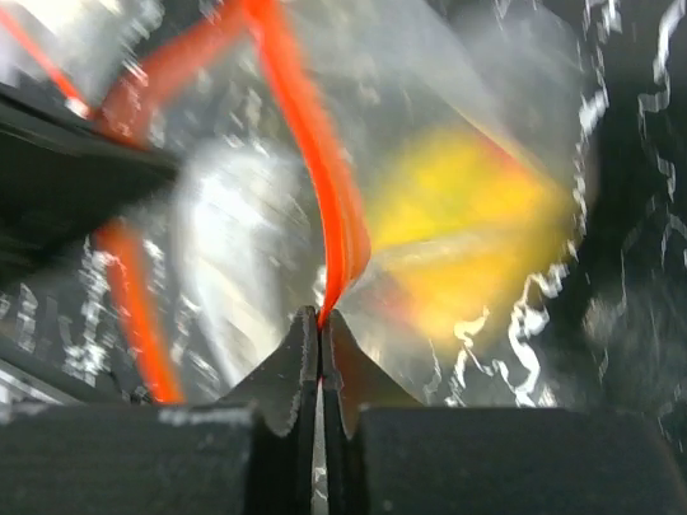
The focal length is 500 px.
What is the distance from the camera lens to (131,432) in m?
0.032

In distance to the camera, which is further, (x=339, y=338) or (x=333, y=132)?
(x=333, y=132)

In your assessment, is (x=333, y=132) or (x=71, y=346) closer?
(x=333, y=132)

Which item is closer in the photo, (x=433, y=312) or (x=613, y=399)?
(x=613, y=399)

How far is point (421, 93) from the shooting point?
0.421 metres

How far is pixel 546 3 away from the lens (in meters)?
0.381

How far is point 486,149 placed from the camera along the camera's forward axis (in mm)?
396

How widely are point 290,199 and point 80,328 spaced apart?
32.2 centimetres

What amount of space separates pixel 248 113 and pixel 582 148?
303 mm

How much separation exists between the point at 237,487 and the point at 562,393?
15.04 inches

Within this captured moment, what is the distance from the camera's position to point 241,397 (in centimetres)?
8.2

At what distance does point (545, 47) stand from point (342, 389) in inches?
14.92

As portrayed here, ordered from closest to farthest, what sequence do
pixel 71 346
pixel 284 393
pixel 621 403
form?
pixel 284 393
pixel 621 403
pixel 71 346

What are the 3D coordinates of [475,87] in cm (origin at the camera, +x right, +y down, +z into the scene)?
(10.5, -13.7, 40.2)

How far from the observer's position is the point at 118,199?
0.196 m

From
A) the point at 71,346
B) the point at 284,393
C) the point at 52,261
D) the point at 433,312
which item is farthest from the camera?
the point at 71,346

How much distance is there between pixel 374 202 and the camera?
435mm

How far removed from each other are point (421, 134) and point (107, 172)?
0.290m

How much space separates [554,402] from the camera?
14.56 inches

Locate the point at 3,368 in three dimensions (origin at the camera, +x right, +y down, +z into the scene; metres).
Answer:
(-0.458, 0.149, 0.648)

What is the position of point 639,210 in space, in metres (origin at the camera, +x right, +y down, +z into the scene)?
(0.206, -0.033, 0.352)

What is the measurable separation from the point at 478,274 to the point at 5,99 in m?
0.329

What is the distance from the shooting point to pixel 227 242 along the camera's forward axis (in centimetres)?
49.9
